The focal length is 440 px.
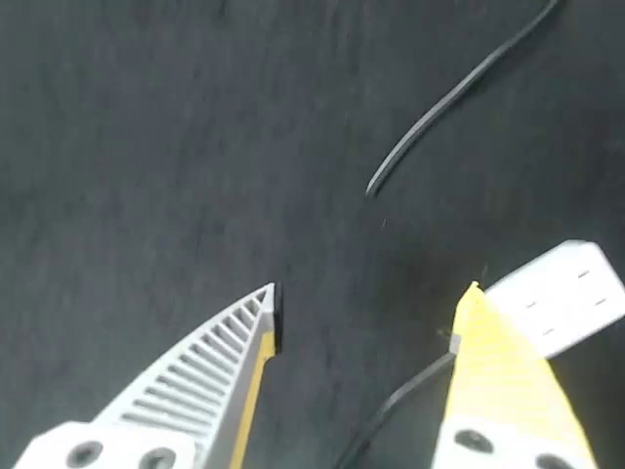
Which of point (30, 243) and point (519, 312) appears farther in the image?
point (30, 243)

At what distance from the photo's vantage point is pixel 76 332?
20.2 centimetres

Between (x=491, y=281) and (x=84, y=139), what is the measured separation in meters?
0.192

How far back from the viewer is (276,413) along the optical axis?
0.194 metres

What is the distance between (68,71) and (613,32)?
0.242 meters

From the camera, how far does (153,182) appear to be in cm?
20.2

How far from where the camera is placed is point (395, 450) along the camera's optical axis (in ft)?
0.622

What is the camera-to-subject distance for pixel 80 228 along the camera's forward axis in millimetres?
204

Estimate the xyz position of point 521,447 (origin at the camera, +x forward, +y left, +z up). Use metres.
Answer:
(0.070, -0.035, -0.034)

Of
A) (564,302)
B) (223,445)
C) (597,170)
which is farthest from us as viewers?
(597,170)

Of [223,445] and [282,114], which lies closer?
[223,445]

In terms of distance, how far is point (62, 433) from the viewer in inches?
2.86

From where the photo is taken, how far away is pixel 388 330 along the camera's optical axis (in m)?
0.192

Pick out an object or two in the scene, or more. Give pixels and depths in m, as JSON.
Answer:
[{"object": "flat white rectangular outlet socket", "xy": [562, 294], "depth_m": 0.168}]

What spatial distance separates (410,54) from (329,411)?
6.27 inches

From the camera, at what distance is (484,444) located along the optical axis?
0.072 metres

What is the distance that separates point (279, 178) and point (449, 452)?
0.473 ft

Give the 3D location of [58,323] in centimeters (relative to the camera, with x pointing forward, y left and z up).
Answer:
(20.3, 11.1, -4.3)
